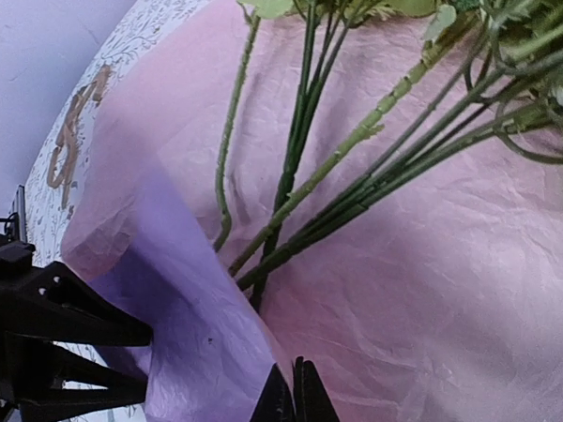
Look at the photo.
What is the Euclidean distance between the surface at <157, 382> and the surface at <381, 107>? [inches]
Answer:
I get 7.1in.
Compute the depth of the surface at <496, 335> in camera coordinates. [inches]
Answer:
3.5in.
the camera and the surface at <381, 107> more than 3in apart?
Answer:
yes
